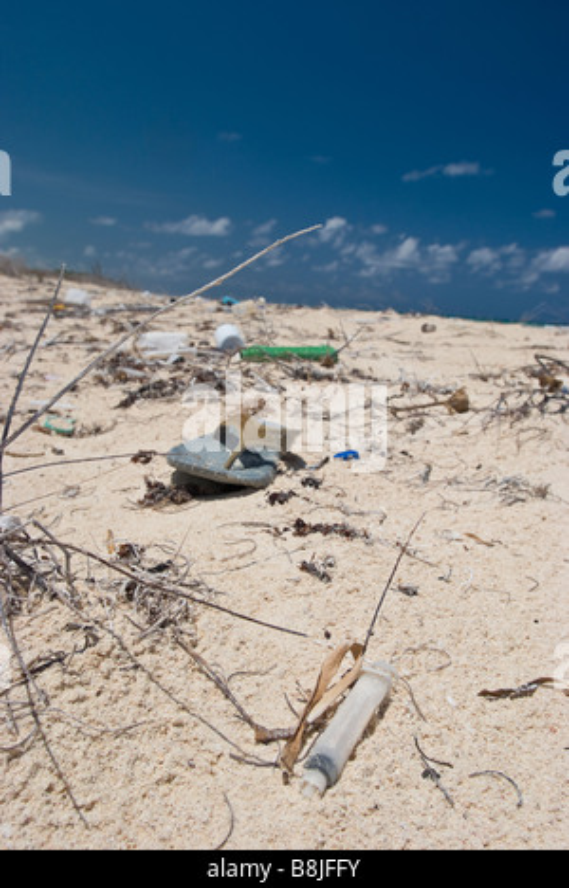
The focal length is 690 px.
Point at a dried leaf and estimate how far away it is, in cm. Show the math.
Pixel: (323, 697)
Endpoints: (281, 765), (355, 642)
Span in the image = sqrt((355 - 281)^2 + (765 - 642)^2) = 144 px
Actual span: about 12.5 cm
Depth = focal length * actual span / span in the image = 690 * 12.5 / 144 = 59.9 cm
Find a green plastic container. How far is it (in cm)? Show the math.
Pixel: (289, 353)
Endpoints: (241, 353), (336, 353)
Span in the image = 336 - 241 = 95 px
Actual span: about 25.5 cm
Depth = focal length * actual span / span in the image = 690 * 25.5 / 95 = 185.2 cm
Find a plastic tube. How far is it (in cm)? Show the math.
Pixel: (346, 727)
Endpoints: (306, 794), (385, 663)
Span in the image = sqrt((385 - 306)^2 + (794 - 663)^2) = 153 px
Actual span: about 12.6 cm
Depth = focal length * actual span / span in the image = 690 * 12.6 / 153 = 56.8 cm
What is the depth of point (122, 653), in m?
0.61
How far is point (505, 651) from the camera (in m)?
0.68
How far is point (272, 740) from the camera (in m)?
0.57
